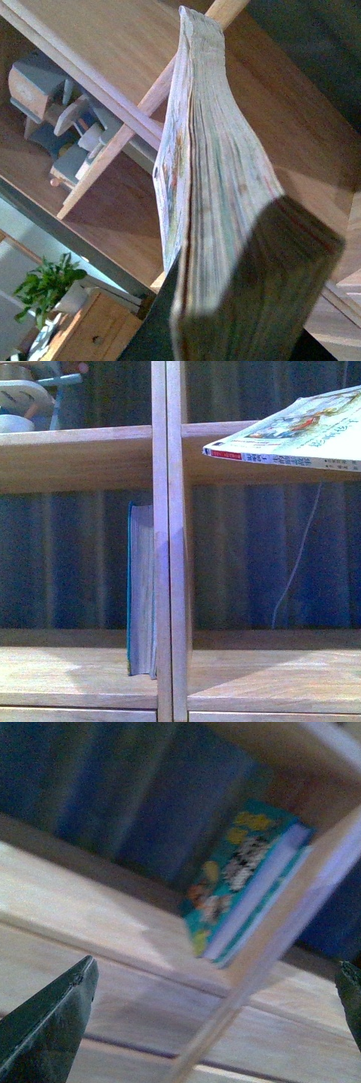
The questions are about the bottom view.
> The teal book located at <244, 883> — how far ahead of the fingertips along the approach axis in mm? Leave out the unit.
309
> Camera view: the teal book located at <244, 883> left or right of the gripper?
right
